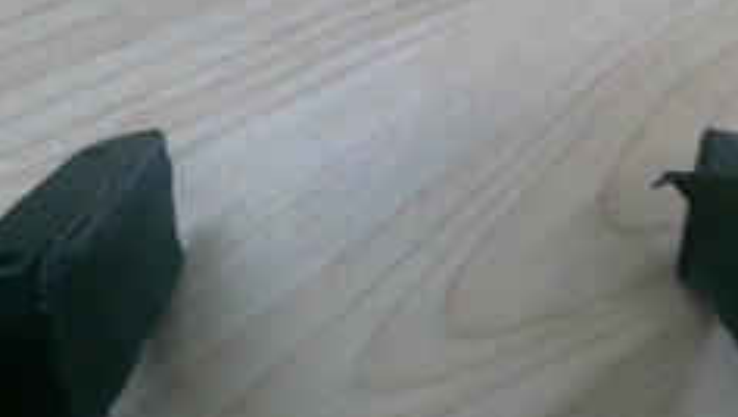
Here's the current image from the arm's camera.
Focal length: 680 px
In this image, the depth of the point at (17, 197) is roughly 11 centimetres.
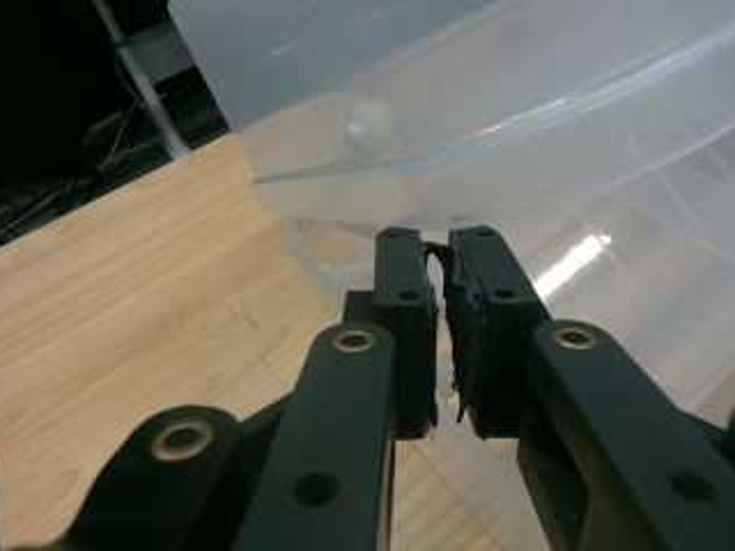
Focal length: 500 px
In this image, the depth of the point at (95, 171) is roughly 165 centimetres.
